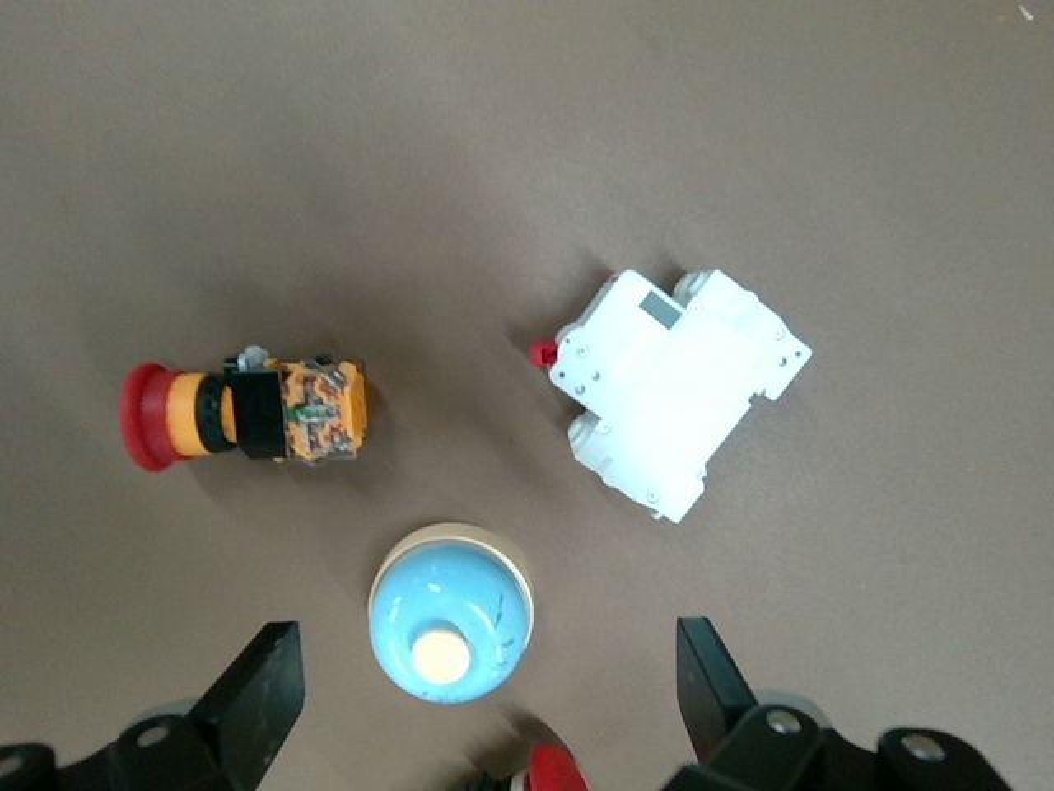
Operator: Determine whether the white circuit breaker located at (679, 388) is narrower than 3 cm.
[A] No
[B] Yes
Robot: [A]
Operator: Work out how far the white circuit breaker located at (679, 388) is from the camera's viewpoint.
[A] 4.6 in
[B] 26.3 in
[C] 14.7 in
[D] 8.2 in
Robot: [D]
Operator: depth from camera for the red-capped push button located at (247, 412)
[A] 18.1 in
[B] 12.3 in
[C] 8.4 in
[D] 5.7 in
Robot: [C]
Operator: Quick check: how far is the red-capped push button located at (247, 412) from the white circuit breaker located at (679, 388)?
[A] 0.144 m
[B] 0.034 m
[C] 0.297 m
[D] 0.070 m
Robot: [A]
